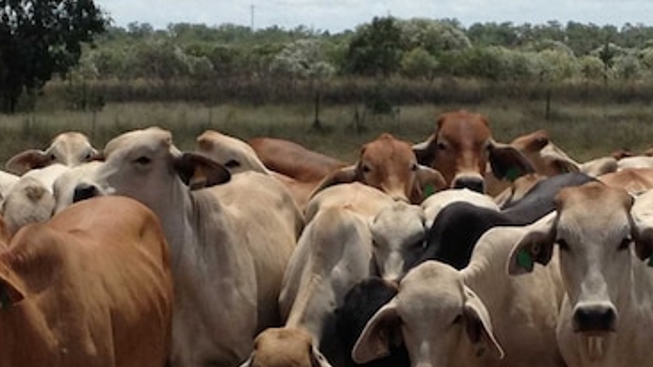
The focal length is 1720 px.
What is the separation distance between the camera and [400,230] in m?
9.06

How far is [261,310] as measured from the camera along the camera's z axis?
9.57m

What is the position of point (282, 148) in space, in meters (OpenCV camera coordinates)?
(-0.37, -0.30, 14.68)

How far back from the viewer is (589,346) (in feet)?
24.6

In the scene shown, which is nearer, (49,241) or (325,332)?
(49,241)

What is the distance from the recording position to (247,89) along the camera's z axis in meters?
39.8

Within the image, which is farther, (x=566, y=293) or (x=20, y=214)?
(x=20, y=214)

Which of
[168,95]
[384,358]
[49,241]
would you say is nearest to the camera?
[49,241]

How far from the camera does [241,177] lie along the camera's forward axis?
1070cm

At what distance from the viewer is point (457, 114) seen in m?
12.5

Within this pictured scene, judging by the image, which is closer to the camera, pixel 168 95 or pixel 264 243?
pixel 264 243

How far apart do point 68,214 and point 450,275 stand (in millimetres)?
1862

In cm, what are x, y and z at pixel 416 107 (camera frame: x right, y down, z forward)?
(202, -170, 3860)

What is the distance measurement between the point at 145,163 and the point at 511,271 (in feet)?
8.17

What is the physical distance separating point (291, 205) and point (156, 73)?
43113mm

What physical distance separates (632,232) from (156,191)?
9.59ft

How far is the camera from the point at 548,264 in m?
8.34

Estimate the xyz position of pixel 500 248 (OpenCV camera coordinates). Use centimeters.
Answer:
(86, 32, 846)

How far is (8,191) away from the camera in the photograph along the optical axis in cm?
1094

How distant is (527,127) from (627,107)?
7037 millimetres

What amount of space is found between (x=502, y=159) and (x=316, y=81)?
31.6 m

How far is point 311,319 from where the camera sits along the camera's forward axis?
8745mm

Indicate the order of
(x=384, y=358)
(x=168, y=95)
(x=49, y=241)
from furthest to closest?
(x=168, y=95) → (x=384, y=358) → (x=49, y=241)
